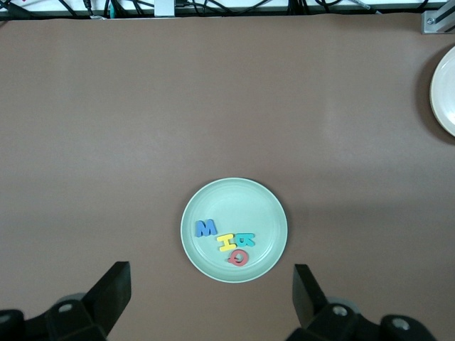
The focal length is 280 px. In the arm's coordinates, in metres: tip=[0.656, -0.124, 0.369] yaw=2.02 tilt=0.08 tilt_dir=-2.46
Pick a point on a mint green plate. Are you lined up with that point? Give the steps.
Mint green plate: at (240, 206)
Where the gripper would land: (228, 203)
Gap right in the picture ≈ 0.023 m
Gap up in the picture ≈ -0.005 m
Picture right, in the arm's axes = (cos(yaw), sin(yaw)) = (cos(2.02), sin(2.02)) = (-0.434, 0.901)
Picture up, in the arm's axes = (-sin(yaw), cos(yaw)) = (-0.901, -0.434)
Move = gap right * picture right + gap up * picture up = 0.023 * (-0.434, 0.901) + (-0.005) * (-0.901, -0.434) = (-0.005, 0.023) m
Goal = tip + move = (0.656, -0.124) + (-0.005, 0.023) = (0.651, -0.101) m
Length of the move = sqrt((-0.005)^2 + 0.023^2) = 0.024 m
Lined up (within 0.02 m)? 0.024 >= 0.02, so no
